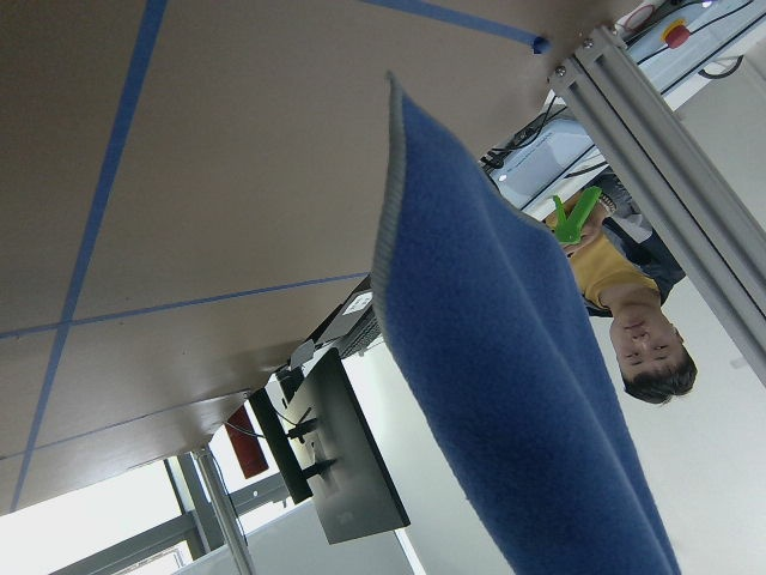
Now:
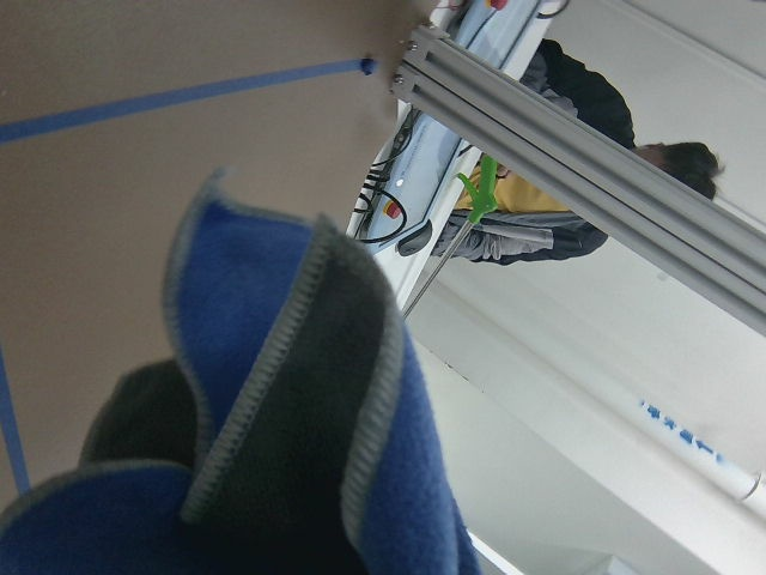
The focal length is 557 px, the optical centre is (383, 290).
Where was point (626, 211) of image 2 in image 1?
[734, 279]
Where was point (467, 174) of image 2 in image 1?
[564, 198]
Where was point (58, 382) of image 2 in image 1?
[145, 222]
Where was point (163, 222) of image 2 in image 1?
[300, 113]
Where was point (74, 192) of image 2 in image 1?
[245, 47]
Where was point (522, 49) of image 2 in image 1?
[672, 97]
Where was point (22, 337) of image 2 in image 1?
[139, 164]
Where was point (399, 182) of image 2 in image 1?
[502, 177]
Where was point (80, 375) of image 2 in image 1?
[166, 225]
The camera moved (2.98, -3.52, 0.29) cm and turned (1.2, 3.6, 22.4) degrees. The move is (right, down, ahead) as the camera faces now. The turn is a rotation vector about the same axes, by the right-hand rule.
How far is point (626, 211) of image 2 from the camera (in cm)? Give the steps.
Same point in image 1: (734, 279)
Lens distortion: small
Without the rotation = (734, 279) rotated by (-1.2, -3.6, -22.4) degrees = (660, 169)
Shift in y = 169 − 211 = -42 px
Pixels from centre = 169 − 290 = -121 px
Depth = (focal length × move down − pixels from centre × move ahead) / shift = (557 × (-3.52) − (-121) × 0.29) / (-42) = (-1960.64 − (-35.09)) / (-42) = -1925.55 / (-42) = 45.8 cm
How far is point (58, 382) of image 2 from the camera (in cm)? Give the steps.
Same point in image 1: (145, 222)
Lens distortion: small
Without the rotation = (145, 222) rotated by (-1.2, -3.6, -22.4) degrees = (97, 337)
Shift in y = 337 − 382 = -45 px
Pixels from centre = 337 − 290 = 47 px
Depth = (focal length × move down − pixels from centre × move ahead) / shift = (557 × (-3.52) − 47 × 0.29) / (-45) = (-1960.64 − 13.63) / (-45) = -1974.27 / (-45) = 43.9 cm
